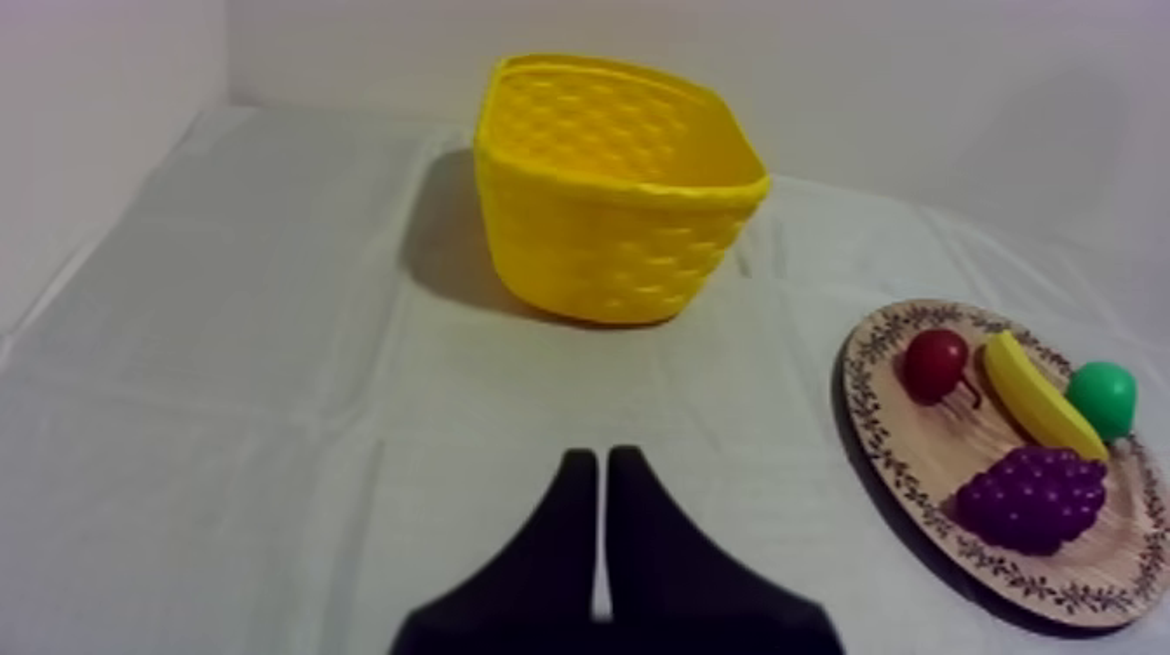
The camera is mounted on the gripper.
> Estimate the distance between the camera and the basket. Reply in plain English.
Roughly 0.372 m from the viewpoint.
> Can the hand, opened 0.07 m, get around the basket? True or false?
false
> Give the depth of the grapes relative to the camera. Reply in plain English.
0.330 m or so.
